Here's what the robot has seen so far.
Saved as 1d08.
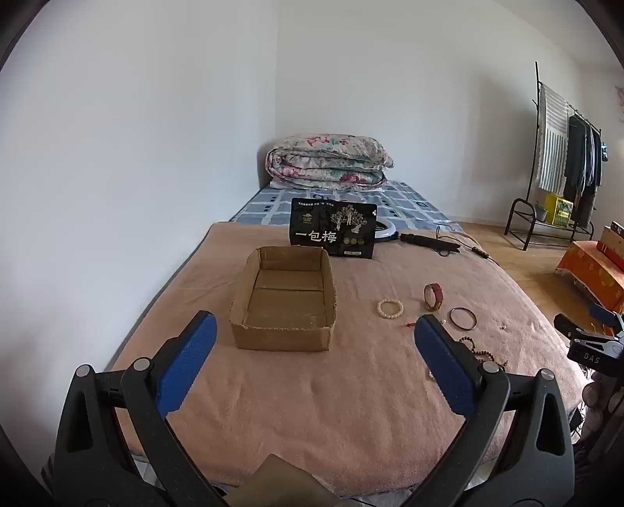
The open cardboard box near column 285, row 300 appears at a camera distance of 48.6 cm.
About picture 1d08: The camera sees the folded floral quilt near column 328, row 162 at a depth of 133.6 cm.
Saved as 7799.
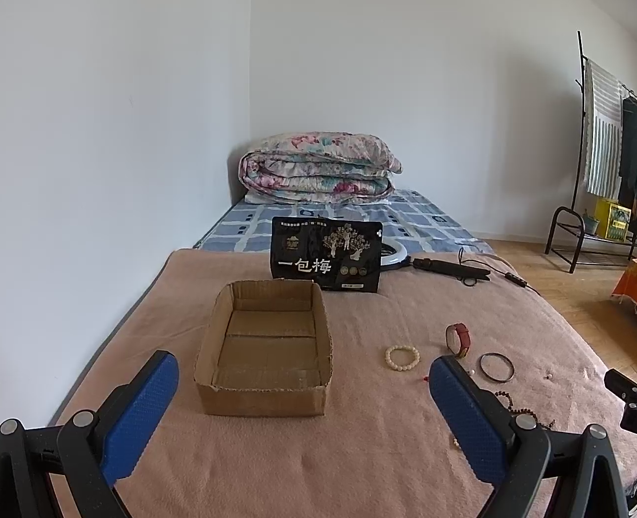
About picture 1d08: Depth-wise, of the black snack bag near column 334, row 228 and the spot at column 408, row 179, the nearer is the black snack bag near column 334, row 228.
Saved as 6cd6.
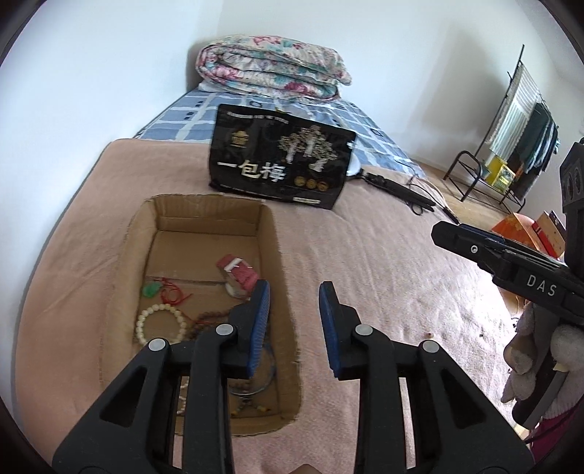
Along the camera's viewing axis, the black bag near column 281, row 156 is 35.8 cm out.
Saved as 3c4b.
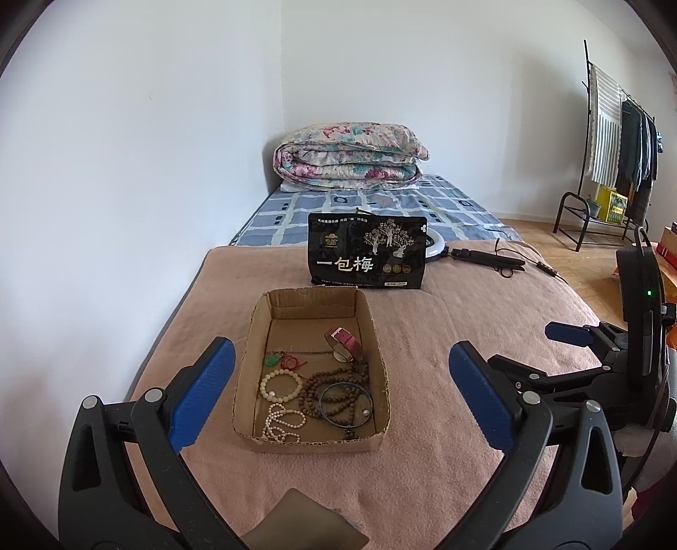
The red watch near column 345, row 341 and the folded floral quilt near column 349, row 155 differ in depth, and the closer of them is the red watch.
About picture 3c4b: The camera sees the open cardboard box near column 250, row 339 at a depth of 34.4 cm.
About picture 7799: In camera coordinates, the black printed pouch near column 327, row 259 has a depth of 64.8 cm.
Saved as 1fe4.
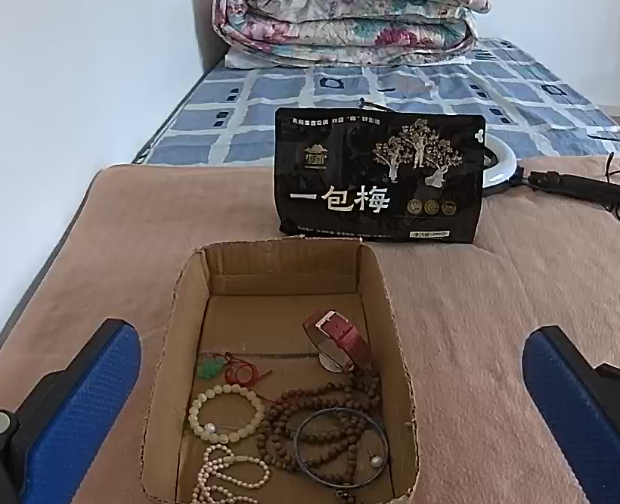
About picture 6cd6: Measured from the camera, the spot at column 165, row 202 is 26.3 cm away.
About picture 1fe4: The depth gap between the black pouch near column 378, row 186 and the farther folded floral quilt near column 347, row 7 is 58.4 cm.
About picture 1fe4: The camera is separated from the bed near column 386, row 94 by 98.5 cm.
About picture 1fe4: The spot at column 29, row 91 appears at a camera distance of 46.5 cm.
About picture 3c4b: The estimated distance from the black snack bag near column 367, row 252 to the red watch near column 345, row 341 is 22.2 cm.
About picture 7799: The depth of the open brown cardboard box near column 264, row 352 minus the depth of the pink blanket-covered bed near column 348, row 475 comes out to 18.3 cm.
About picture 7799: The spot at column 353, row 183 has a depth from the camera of 138.9 cm.
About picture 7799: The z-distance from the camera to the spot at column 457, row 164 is 181.2 cm.
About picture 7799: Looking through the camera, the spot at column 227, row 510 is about 22.8 cm away.
